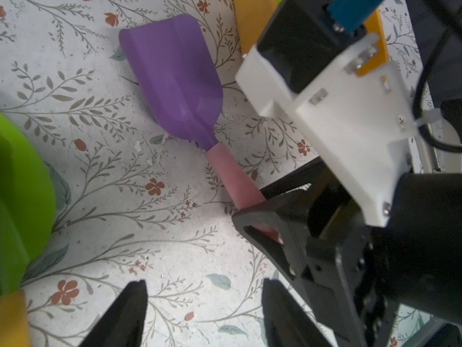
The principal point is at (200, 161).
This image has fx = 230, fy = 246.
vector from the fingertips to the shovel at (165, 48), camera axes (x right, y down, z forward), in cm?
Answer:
(-2.8, -13.6, 8.2)
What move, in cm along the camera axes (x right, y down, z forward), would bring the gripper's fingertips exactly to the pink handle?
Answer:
(3.6, -2.8, 8.5)
